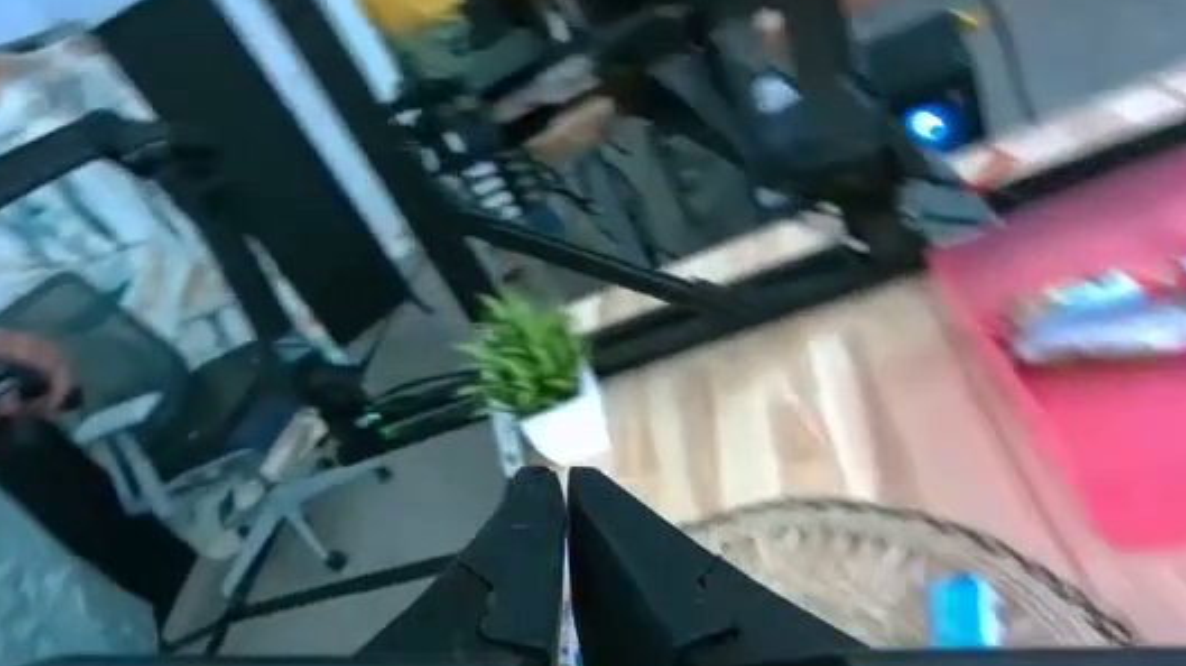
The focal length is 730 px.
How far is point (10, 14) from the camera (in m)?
2.419
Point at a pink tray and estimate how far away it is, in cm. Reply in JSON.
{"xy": [1126, 422], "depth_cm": 42.7}
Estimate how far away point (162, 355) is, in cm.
223.6
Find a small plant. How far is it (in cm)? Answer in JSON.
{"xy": [523, 353], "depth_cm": 60.9}
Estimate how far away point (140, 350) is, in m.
2.199
